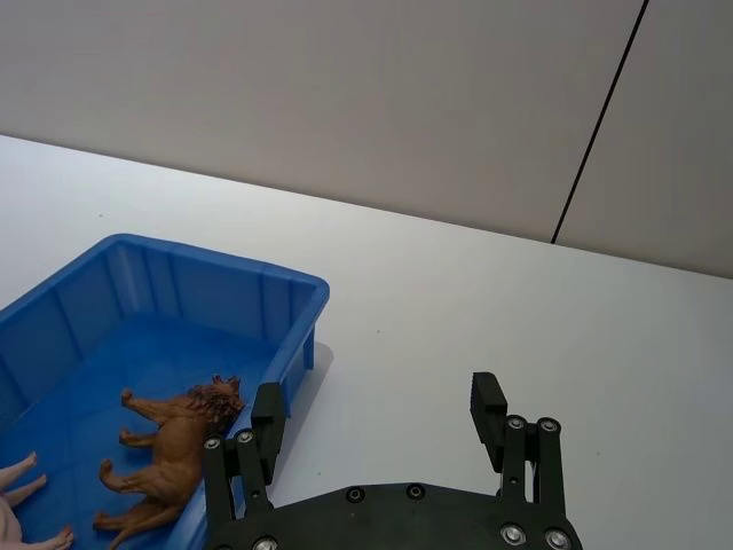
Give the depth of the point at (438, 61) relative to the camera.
Roughly 46.5 cm
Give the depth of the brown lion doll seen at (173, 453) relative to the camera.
Roughly 25.5 cm
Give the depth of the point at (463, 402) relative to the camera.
Roughly 34.3 cm
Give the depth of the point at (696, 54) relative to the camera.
Roughly 41.3 cm
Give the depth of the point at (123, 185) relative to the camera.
Roughly 55.0 cm
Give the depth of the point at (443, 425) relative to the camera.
Roughly 32.5 cm
